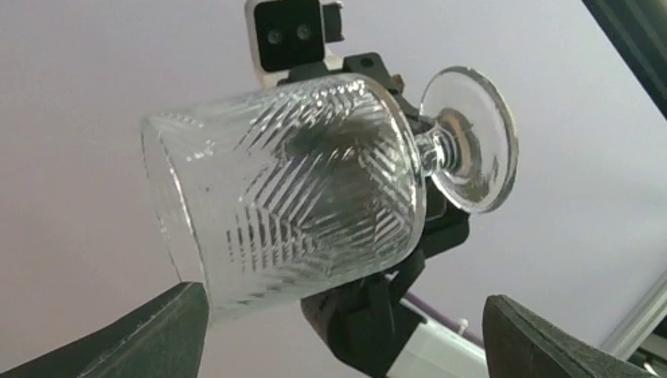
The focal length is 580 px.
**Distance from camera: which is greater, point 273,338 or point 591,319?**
Point 591,319

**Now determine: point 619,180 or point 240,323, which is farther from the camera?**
Point 619,180

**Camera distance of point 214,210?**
~0.167 m

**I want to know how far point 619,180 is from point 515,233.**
~0.190 m

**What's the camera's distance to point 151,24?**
~0.699 m

